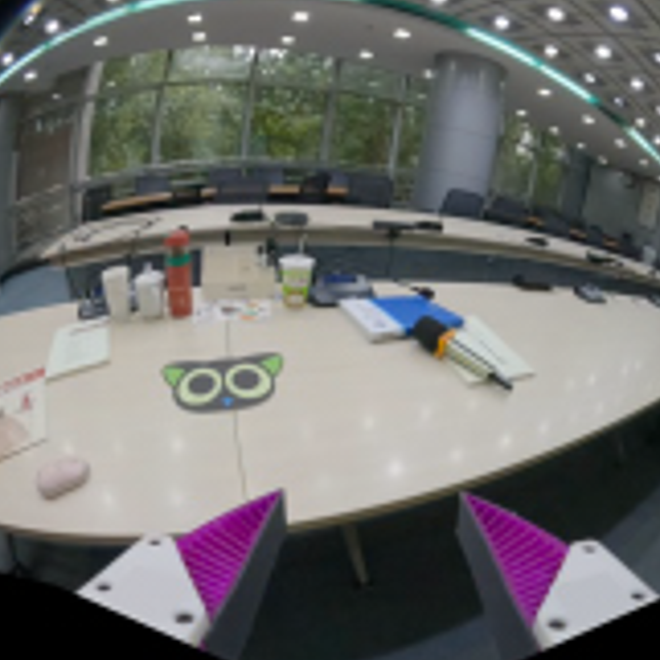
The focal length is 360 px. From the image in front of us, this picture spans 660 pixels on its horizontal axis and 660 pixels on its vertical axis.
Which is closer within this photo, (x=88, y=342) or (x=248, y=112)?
(x=88, y=342)

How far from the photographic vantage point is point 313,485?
46.7 cm

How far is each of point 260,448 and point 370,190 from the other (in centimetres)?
347.1

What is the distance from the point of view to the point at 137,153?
4261mm

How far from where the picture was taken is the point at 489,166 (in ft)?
12.971

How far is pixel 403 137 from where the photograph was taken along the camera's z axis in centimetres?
557.4

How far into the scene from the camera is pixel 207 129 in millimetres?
4543

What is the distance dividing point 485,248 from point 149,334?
234.3 centimetres

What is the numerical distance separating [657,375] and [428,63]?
211.82 inches

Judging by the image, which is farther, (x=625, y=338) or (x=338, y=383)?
(x=625, y=338)

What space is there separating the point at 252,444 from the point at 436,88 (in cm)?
488.8

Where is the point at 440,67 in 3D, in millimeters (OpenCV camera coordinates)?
(1291, -3521, 3585)

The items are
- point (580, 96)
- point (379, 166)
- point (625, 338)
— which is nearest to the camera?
point (625, 338)

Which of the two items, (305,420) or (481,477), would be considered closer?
(481,477)

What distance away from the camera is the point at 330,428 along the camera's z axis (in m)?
0.576

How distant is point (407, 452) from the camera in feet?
1.751

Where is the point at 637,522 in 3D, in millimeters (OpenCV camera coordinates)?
(1460, 904, 1032)

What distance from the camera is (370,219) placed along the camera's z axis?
7.868ft

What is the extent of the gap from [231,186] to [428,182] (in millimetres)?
2601

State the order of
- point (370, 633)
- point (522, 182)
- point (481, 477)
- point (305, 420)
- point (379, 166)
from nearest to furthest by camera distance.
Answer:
point (481, 477), point (305, 420), point (370, 633), point (379, 166), point (522, 182)

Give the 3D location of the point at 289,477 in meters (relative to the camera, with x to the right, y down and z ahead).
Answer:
(-0.062, 0.206, 0.476)

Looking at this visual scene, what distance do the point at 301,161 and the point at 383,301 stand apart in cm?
507.9

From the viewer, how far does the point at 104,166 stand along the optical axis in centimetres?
410.7
